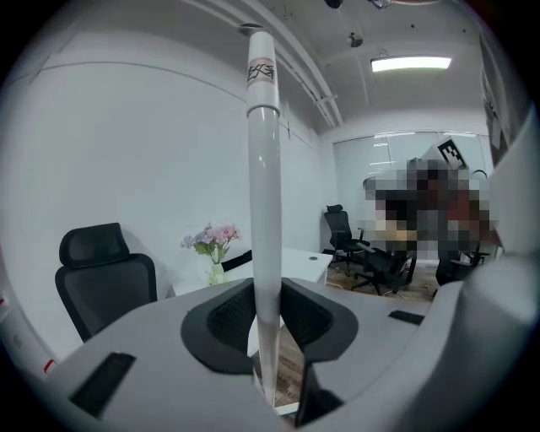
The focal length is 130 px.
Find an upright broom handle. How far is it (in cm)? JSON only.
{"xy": [262, 169], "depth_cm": 7.9}
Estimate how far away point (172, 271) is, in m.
0.577
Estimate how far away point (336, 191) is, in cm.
227.5
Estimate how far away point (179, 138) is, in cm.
57.1
